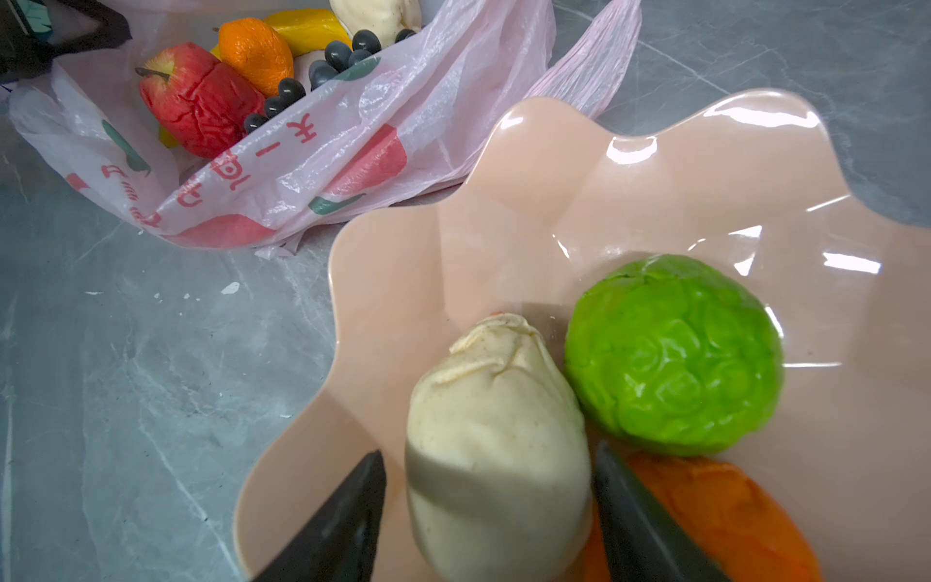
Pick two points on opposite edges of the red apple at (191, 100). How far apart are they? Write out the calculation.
Physical span ≈ 6.3 cm
Endpoints: (164, 128), (228, 65)
Apparent span = √((228 - 164)² + (128 - 65)²) = 90 px
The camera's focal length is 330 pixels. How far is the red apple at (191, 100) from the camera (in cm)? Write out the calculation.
Depth = focal length · physical span / apparent span = 330 · 6.3 / 90 = 23.1 cm
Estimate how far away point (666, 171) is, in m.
0.145
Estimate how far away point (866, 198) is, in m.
0.169
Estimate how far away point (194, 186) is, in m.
0.148
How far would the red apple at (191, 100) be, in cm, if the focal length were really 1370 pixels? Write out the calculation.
Depth = focal length · physical span / apparent span = 1370 · 6.3 / 90 = 95.9 cm
